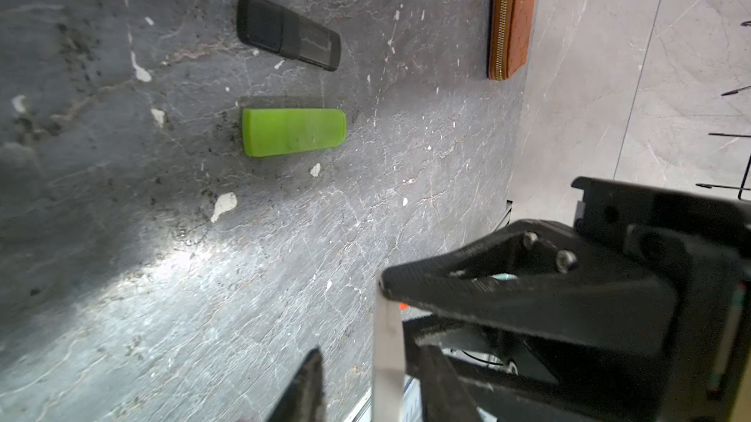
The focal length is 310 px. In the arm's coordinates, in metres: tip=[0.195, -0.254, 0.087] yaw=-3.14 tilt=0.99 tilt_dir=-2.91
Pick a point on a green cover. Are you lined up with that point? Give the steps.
Green cover: pixel (279, 131)
Where the gripper would land, going straight down: (233, 291)
Offset right in the picture ≈ 0.023 m
Offset up in the picture ≈ 0.064 m
Picture right, in the arm's axes = (cos(yaw), sin(yaw)) = (cos(-3.14), sin(-3.14)) = (-1.000, -0.002)
Picture up, in the arm's axes = (-sin(yaw), cos(yaw)) = (0.002, -1.000)
Move = offset right · picture right + offset up · picture up = 0.023 · (-1.000, -0.002) + 0.064 · (0.002, -1.000) = (-0.023, -0.064) m
New position = tip + move = (0.195, -0.254) + (-0.023, -0.064) = (0.172, -0.318) m
Length of the move = √((-0.023)² + (-0.064)²) = 0.068 m
Lined up (within 0.02 m)? 0.068 ≥ 0.02, so no
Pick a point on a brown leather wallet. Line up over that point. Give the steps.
Brown leather wallet: pixel (506, 5)
Where the gripper would land, going straight down: (233, 291)
Offset right in the picture ≈ 0.320 m
Offset up in the picture ≈ 0.169 m
Picture right, in the arm's axes = (cos(yaw), sin(yaw)) = (cos(-3.14), sin(-3.14)) = (-1.000, -0.002)
Picture up, in the arm's axes = (-sin(yaw), cos(yaw)) = (0.002, -1.000)
Move = offset right · picture right + offset up · picture up = 0.320 · (-1.000, -0.002) + 0.169 · (0.002, -1.000) = (-0.320, -0.170) m
New position = tip + move = (0.195, -0.254) + (-0.320, -0.170) = (-0.125, -0.424) m
Length of the move = √((-0.320)² + (-0.170)²) = 0.362 m
Lined up before moving (within 0.02 m)? 0.362 ≥ 0.02, so no
